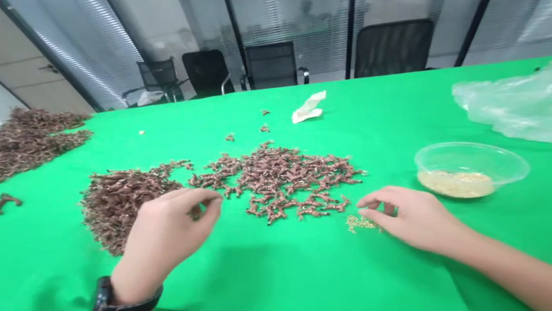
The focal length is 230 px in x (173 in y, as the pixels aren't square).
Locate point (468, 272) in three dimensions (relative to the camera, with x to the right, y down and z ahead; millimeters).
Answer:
(226, 182, 246)

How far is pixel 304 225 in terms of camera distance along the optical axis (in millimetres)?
353

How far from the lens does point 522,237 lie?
0.972ft

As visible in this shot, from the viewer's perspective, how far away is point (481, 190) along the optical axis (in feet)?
1.189

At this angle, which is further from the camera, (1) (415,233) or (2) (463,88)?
(2) (463,88)

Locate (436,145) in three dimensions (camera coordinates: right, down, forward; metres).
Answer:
(0.261, -0.017, 0.393)

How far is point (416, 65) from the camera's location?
1620 mm

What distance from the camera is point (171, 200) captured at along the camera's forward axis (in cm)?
23.1

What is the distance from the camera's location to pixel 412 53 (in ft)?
5.156

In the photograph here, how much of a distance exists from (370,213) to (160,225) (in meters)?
0.268

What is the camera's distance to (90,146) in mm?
860

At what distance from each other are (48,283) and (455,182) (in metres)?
0.672

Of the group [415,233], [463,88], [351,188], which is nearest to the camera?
[415,233]

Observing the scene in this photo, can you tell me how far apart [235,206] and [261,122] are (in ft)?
1.530

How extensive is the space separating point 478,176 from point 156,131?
0.935 metres

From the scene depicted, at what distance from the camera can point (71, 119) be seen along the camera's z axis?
1177mm

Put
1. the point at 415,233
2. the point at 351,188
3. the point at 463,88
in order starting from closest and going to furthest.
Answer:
the point at 415,233 < the point at 351,188 < the point at 463,88

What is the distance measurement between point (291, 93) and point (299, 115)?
294 millimetres

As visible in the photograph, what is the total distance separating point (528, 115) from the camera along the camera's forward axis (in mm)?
476

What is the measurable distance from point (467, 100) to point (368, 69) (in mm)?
1181

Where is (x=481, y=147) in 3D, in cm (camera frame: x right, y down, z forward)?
(32.4, -1.3, 38.1)
